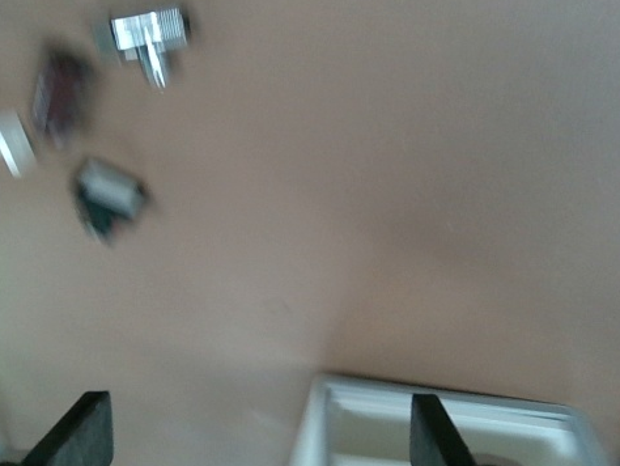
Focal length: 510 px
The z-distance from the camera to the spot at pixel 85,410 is 0.134 metres.
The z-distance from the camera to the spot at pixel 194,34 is 0.317 metres.
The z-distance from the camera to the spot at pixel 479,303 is 0.457 metres.
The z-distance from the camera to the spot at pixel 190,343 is 0.518 metres.
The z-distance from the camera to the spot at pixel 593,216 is 0.391 metres.
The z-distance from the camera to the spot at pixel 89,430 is 0.134 metres.
